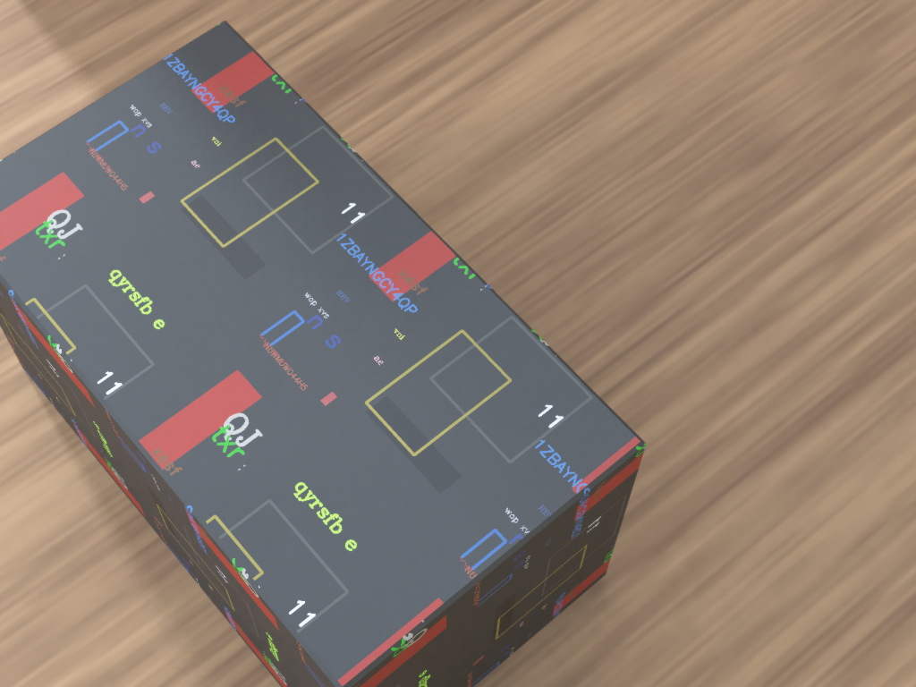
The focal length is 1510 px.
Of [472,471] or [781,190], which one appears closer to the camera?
[472,471]

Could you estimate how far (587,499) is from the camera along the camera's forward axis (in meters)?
0.262

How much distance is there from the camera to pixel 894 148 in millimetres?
379

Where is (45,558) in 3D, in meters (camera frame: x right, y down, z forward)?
(-0.089, 0.046, 0.325)

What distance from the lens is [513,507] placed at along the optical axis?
0.256m

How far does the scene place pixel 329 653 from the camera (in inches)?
9.60

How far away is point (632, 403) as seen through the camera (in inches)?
13.56

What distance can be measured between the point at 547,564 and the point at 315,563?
48 millimetres

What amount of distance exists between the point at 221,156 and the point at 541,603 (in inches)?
4.24

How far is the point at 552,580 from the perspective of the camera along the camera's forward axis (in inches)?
11.43

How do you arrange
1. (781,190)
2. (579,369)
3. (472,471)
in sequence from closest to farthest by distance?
(472,471) < (579,369) < (781,190)

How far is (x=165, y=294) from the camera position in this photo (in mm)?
274

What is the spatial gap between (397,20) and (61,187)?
0.137 metres

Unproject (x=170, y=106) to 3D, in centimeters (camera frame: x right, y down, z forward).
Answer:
(-5.6, -4.6, 29.4)

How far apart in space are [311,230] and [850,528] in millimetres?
139

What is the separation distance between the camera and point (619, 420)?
0.264 metres

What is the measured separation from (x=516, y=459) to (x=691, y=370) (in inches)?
3.92

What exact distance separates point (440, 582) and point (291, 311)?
58mm

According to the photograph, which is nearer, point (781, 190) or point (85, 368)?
point (85, 368)

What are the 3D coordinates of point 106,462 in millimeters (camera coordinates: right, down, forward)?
(-75, 26, 323)

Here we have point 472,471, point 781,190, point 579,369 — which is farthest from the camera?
point 781,190

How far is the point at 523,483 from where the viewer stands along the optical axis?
0.847 feet

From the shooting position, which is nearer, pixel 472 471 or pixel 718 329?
pixel 472 471
